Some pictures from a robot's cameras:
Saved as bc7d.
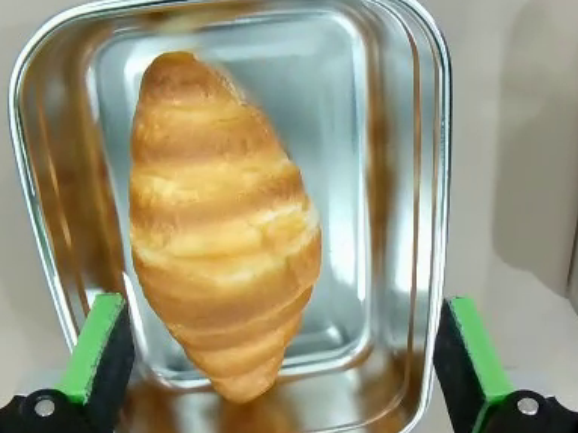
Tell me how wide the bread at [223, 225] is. Roughly 6.6 centimetres
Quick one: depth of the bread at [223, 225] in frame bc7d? Roughly 17.5 centimetres
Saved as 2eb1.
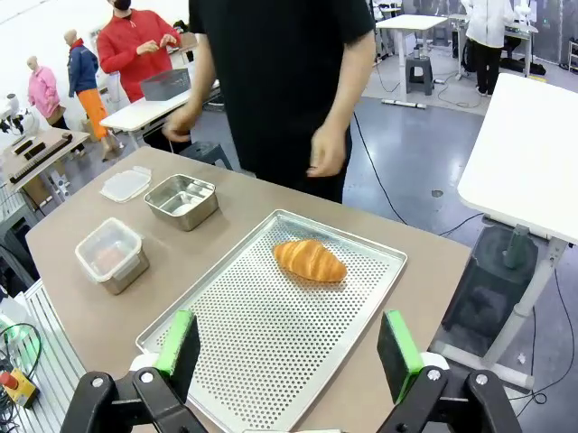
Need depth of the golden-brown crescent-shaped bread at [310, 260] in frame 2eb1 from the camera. Roughly 54.0 centimetres
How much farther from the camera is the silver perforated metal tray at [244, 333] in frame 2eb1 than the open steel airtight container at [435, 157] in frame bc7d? 33.5 centimetres
